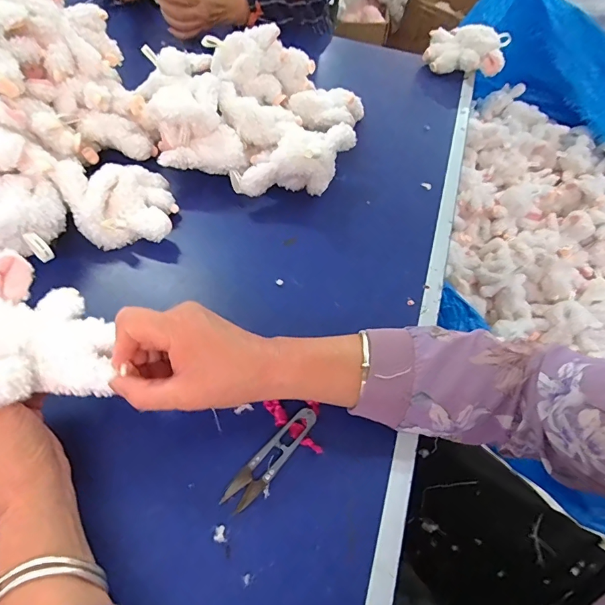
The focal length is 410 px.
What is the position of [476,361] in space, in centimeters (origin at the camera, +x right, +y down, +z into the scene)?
(14.7, 5.0, 34.8)

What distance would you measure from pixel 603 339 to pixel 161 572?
101.1 cm

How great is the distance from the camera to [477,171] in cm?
104.3

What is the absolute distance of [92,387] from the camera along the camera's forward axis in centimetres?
30.5

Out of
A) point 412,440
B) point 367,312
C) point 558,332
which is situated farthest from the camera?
point 558,332

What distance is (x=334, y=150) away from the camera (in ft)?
1.654

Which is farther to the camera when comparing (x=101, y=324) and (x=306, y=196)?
(x=306, y=196)

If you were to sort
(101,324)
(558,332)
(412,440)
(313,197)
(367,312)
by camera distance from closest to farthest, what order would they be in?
1. (101,324)
2. (412,440)
3. (367,312)
4. (313,197)
5. (558,332)

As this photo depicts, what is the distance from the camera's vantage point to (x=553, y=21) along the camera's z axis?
43.00 inches

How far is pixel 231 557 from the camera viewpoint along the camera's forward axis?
0.314m

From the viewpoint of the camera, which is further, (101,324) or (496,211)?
(496,211)

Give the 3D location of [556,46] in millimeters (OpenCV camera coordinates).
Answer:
(676, -681, 1095)

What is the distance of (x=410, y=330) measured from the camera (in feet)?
1.197

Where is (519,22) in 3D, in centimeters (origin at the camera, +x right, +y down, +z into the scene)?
(57.6, -74.1, 109.3)

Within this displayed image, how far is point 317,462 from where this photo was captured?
1.164ft

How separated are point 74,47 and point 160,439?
0.454m

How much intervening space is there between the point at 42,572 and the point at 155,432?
0.122 meters

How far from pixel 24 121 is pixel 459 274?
871mm

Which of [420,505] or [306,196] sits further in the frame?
[306,196]

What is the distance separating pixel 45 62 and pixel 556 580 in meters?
0.783

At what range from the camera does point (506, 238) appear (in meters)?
1.031

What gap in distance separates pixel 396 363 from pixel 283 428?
116mm

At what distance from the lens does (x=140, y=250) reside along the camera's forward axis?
470mm
